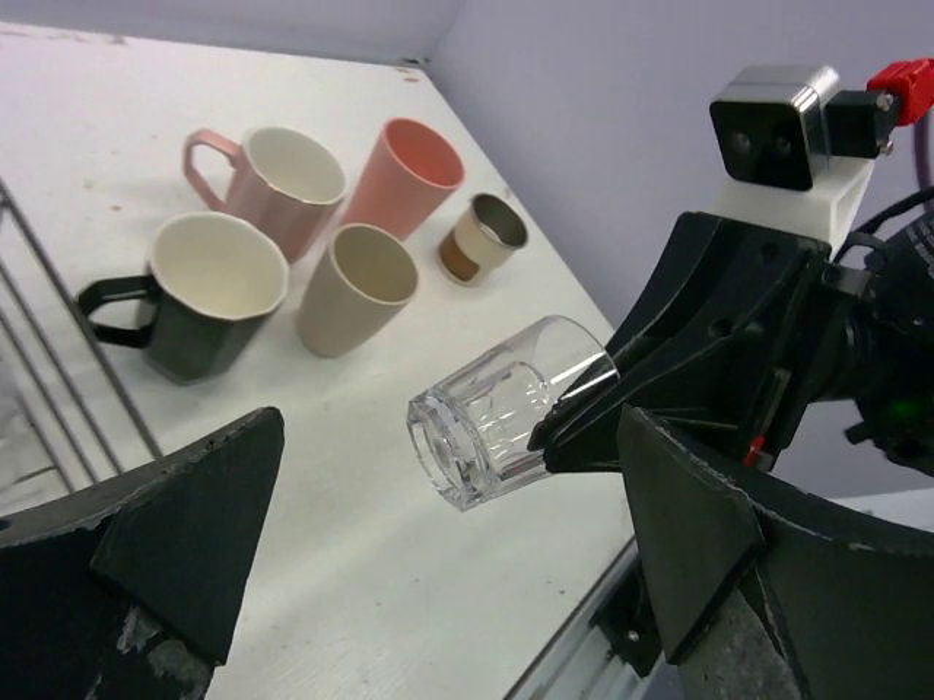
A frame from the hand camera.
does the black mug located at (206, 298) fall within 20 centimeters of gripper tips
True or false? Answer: false
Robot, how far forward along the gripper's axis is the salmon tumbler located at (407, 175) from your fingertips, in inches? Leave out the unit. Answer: 14.4
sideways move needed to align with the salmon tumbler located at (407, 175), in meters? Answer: left: 0.049
